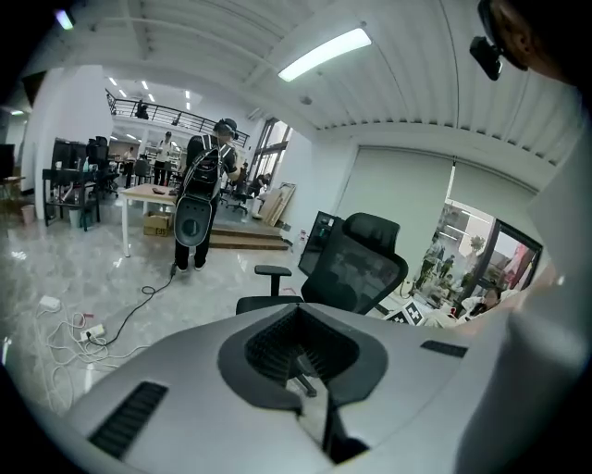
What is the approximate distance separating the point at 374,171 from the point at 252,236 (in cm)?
272.0

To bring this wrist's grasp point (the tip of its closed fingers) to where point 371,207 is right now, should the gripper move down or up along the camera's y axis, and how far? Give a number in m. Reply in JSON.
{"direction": "up", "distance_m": 0.553}

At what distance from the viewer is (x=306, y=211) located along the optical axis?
319.1 centimetres

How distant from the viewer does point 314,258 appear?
2243 mm

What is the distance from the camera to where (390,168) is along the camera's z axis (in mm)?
2062

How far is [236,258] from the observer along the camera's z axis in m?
2.089

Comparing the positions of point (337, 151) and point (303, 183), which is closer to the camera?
point (337, 151)

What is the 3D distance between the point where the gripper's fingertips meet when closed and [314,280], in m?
0.840

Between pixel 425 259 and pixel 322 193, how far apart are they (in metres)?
2.236

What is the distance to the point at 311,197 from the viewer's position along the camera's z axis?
10.246 ft

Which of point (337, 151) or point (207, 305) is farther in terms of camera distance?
point (337, 151)

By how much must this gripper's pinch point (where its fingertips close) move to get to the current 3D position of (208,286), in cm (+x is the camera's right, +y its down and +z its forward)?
(-94.9, 49.9, 121.7)

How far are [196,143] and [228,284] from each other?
150.8cm

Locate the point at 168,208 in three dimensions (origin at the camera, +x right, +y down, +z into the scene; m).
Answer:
(-2.378, -0.505, 2.076)

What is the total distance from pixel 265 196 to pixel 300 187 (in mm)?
1379

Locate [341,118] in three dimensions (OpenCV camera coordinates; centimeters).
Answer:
(91.7, -232.0, 223.2)

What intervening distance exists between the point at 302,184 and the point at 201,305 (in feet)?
10.327

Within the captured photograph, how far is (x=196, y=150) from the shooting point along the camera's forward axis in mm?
1011

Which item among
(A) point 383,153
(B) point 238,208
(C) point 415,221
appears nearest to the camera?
(C) point 415,221

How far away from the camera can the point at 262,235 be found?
9.785ft

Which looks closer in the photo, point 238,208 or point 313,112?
point 313,112

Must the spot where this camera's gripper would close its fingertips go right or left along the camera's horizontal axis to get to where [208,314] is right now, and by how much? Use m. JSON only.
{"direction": "left", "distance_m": 0.770}

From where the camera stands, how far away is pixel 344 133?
2.415 m

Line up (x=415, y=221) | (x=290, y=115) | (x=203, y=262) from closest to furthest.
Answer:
(x=203, y=262) < (x=415, y=221) < (x=290, y=115)

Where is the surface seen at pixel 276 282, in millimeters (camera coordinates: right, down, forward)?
(-132, 321, 917)

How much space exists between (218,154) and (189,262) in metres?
1.352

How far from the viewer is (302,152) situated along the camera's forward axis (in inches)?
136.61
